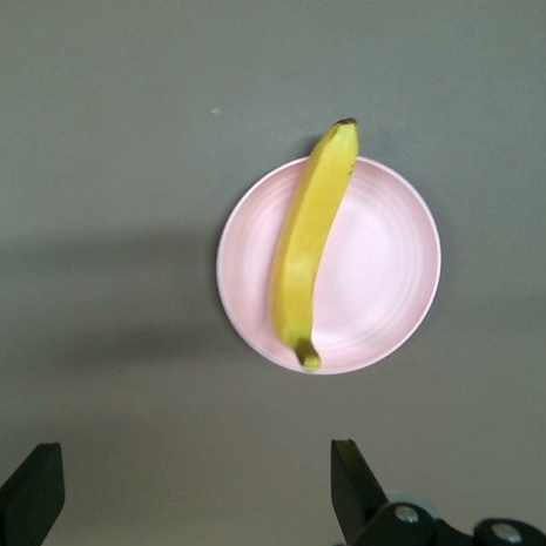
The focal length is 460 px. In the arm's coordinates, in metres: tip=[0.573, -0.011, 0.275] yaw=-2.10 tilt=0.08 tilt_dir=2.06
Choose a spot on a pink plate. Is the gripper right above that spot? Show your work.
Pink plate: at (377, 282)
Going straight down, the gripper lands at: (223, 299)
Gap right in the picture ≈ 0.142 m
Gap up in the picture ≈ 0.012 m
Picture right, in the arm's axes = (cos(yaw), sin(yaw)) = (cos(-2.10), sin(-2.10)) = (-0.505, -0.863)
Picture up, in the arm's axes = (-sin(yaw), cos(yaw)) = (0.863, -0.505)
Move = gap right · picture right + gap up · picture up = 0.142 · (-0.505, -0.863) + 0.012 · (0.863, -0.505) = (-0.061, -0.129) m
Goal = tip + move = (0.573, -0.011) + (-0.061, -0.129) = (0.512, -0.140) m
Distance to move = √((-0.061)² + (-0.129)²) = 0.143 m
Lined up (within 0.02 m)? 0.143 ≥ 0.02, so no
